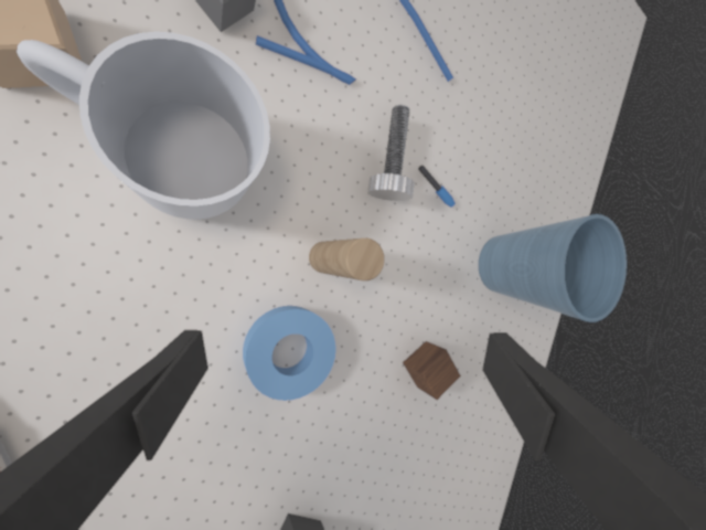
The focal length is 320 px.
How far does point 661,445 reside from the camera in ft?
6.32

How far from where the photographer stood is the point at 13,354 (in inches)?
7.60

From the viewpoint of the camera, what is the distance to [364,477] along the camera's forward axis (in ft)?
0.97

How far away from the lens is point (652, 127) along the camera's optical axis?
1.75 metres

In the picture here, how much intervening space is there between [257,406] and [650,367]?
2.42 meters

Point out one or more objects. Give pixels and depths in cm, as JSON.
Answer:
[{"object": "bolt", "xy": [391, 182], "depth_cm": 25.6}, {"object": "block", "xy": [431, 369], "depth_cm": 28.3}, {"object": "cylinder", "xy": [348, 258], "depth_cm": 19.6}, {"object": "cube", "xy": [35, 27], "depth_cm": 16.0}, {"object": "cup", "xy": [542, 266], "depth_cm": 26.8}, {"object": "plug", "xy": [437, 187], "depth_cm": 31.0}]

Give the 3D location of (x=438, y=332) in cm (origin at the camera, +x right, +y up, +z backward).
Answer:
(8.6, -6.8, -32.6)

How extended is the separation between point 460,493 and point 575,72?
0.51 m

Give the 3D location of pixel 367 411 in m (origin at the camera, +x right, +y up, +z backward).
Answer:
(0.014, -0.134, -0.296)

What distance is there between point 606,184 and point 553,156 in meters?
1.59

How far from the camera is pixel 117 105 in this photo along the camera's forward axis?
0.583 ft

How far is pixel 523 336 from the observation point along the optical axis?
1.245ft

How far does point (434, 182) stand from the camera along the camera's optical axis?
307 millimetres

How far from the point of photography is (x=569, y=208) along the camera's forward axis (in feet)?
1.33

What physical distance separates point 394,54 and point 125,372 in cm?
33.2

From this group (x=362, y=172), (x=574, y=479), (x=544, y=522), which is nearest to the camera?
(x=574, y=479)

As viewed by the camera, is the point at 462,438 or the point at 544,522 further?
the point at 544,522

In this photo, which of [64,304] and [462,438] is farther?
[462,438]
